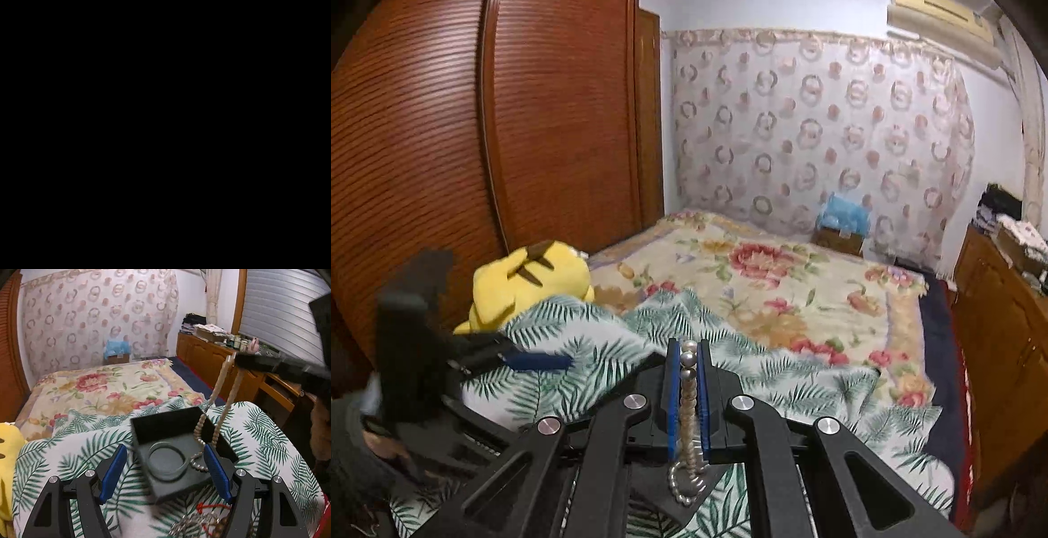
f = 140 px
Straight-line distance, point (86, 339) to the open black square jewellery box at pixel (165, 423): 188.1 centimetres.
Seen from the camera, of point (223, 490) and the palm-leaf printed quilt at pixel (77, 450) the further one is the palm-leaf printed quilt at pixel (77, 450).
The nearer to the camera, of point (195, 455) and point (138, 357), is point (195, 455).
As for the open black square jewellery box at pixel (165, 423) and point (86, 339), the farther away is point (86, 339).
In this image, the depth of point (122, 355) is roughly 169.1 centimetres.
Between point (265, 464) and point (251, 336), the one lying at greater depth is point (251, 336).
